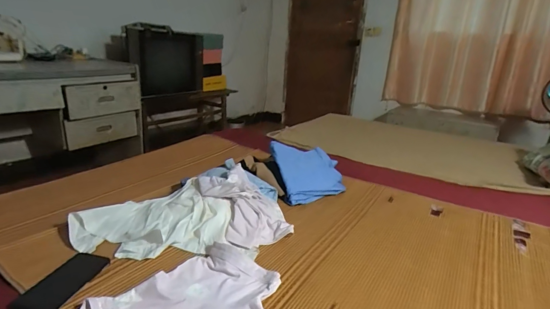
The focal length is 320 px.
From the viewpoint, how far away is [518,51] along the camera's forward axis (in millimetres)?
2259

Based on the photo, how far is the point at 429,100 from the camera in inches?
103.89

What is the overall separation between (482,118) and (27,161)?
10.451 feet

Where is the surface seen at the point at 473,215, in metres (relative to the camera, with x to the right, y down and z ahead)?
(0.618, 0.191, 1.000)

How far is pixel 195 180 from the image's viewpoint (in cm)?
93.8

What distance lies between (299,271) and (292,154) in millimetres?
517

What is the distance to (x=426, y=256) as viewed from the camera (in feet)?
2.636

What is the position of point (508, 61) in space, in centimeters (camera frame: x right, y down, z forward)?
(167.2, -67.0, 229.7)

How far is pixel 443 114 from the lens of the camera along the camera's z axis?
2561mm

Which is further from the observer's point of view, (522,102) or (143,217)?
(522,102)

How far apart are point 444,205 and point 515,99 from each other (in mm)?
1827

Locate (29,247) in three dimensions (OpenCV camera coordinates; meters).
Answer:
(-0.533, 0.201, 0.695)

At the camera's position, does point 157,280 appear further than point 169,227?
No

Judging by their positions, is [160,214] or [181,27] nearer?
[160,214]

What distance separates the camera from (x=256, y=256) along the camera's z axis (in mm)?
748

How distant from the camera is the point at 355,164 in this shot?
4.440ft

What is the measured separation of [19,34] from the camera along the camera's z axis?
184.0 centimetres

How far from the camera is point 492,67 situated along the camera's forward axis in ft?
7.710

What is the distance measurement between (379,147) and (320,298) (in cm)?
130.3

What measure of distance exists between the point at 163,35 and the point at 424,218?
5.726 feet

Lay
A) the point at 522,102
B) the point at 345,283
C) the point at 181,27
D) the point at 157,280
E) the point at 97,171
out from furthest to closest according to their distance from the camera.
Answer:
1. the point at 522,102
2. the point at 181,27
3. the point at 97,171
4. the point at 345,283
5. the point at 157,280

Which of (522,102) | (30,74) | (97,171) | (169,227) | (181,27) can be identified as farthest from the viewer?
(522,102)

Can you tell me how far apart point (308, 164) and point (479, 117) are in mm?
1961
